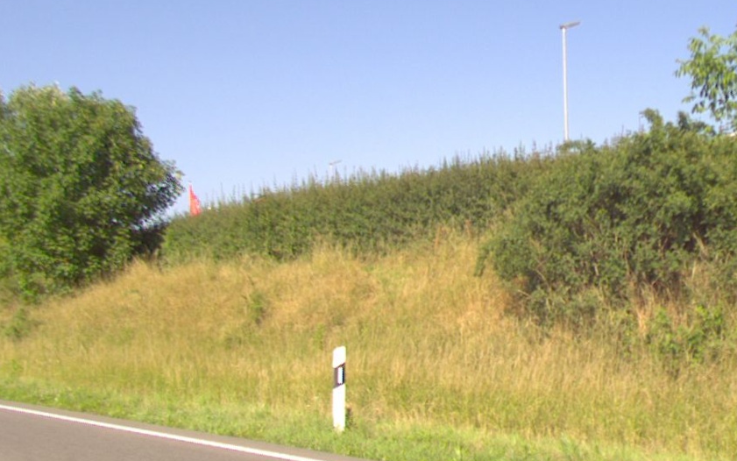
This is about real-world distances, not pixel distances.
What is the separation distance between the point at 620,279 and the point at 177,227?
66.3ft

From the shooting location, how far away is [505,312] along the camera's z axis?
47.0 feet

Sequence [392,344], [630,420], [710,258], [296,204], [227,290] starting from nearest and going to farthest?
1. [630,420]
2. [710,258]
3. [392,344]
4. [227,290]
5. [296,204]

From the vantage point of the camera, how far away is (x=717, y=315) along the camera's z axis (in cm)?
1019

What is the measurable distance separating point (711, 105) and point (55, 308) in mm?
21357

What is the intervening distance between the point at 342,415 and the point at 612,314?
3919 mm

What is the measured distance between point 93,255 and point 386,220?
1334 cm

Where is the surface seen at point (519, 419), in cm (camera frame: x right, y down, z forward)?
(174, 213, 992)

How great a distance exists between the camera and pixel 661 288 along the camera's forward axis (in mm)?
11316

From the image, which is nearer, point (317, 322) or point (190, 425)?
point (190, 425)

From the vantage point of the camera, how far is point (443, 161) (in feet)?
67.9

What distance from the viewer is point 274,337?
58.7 ft

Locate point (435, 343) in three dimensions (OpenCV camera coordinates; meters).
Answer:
(1.07, 1.74, 13.83)

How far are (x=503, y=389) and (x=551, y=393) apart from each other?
62 centimetres

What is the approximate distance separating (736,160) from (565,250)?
8.79 feet

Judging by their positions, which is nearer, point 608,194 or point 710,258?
point 710,258

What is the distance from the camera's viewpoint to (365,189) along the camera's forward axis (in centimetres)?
2273

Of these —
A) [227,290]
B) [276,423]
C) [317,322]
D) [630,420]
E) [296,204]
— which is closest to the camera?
[630,420]

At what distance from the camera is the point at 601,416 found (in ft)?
30.6

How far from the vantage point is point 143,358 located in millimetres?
19971

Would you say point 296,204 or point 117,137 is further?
point 117,137

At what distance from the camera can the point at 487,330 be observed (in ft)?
44.5

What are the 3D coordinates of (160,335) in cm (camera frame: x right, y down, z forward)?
(-477, 243, 2157)
